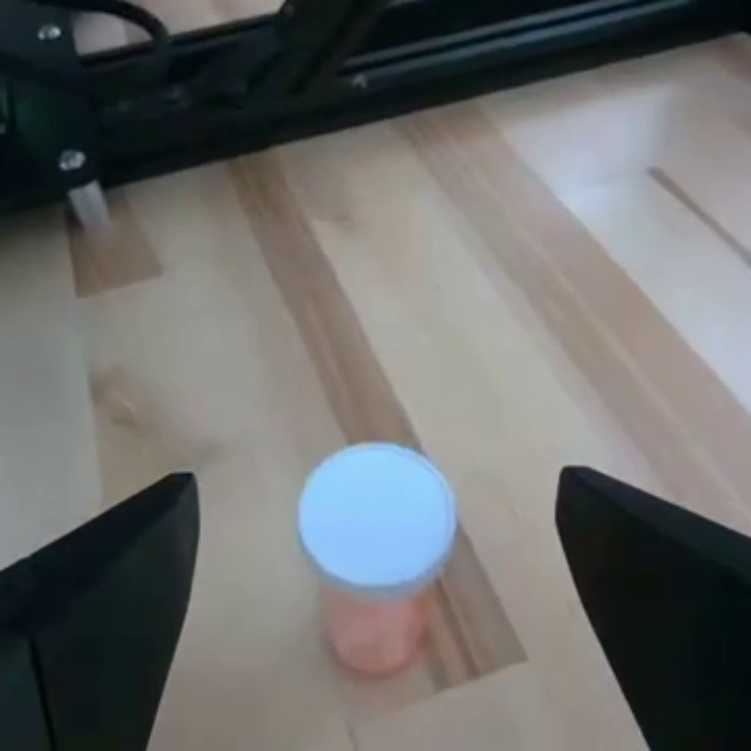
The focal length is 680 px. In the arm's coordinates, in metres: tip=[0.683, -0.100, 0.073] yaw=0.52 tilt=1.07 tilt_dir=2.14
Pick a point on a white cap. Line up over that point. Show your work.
White cap: pixel (376, 497)
Going straight down, the gripper lands at: (373, 504)
Gap right in the image ≈ 0.001 m
Gap up in the image ≈ 0.002 m
Image right, in the arm's axes = (cos(yaw), sin(yaw)) = (cos(0.52), sin(0.52)) = (0.868, 0.497)
Image up, in the arm's axes = (-sin(yaw), cos(yaw)) = (-0.497, 0.868)
Move = gap right * image right + gap up * image up = 0.001 * (0.868, 0.497) + 0.002 * (-0.497, 0.868) = (0.000, 0.002) m
New position = tip + move = (0.683, -0.100) + (0.000, 0.002) = (0.683, -0.098) m
Length of the move = sqrt(0.000^2 + 0.002^2) = 0.002 m
Lined up already (within 0.02 m)? 0.002 < 0.02, so yes
